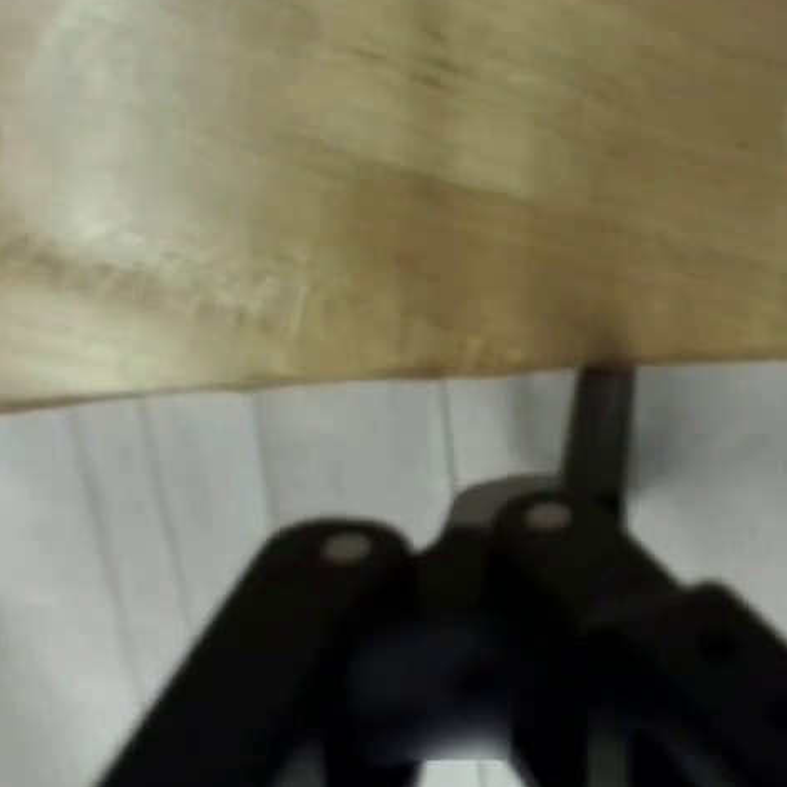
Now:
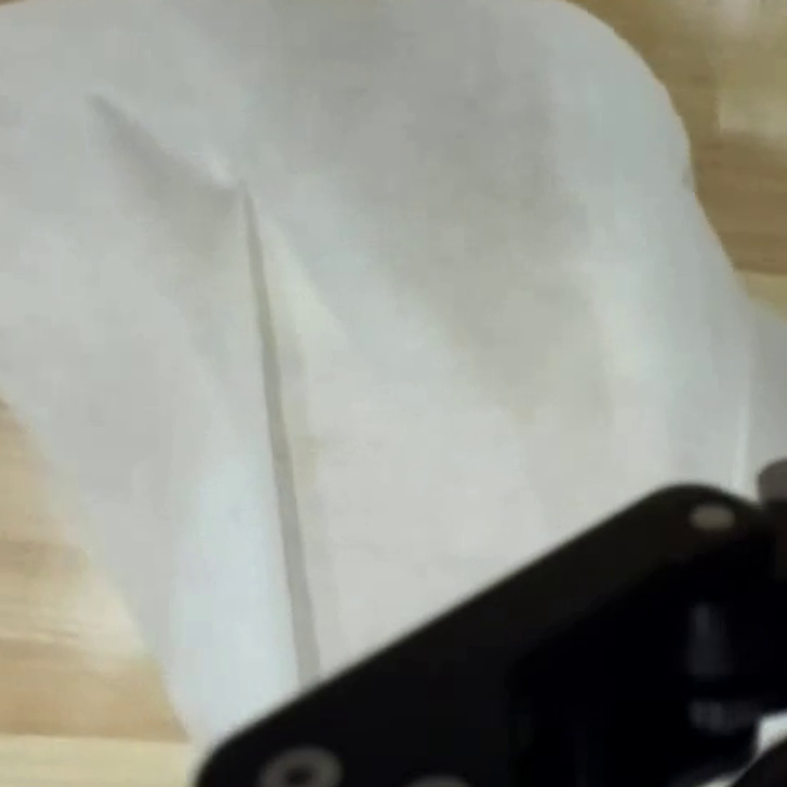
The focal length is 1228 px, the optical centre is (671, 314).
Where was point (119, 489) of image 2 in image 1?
out of view
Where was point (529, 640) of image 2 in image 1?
on the gripper
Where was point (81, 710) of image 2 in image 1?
out of view
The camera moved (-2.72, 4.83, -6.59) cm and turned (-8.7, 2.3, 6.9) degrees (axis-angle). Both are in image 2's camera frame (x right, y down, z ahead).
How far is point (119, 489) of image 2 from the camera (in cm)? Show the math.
In image 1: out of view, so can't triangulate
Depth by eye ≈ 24.9 cm
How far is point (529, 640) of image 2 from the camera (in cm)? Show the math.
In image 1: it moves with the camera, so can't triangulate
Depth by eye ≈ 10.1 cm
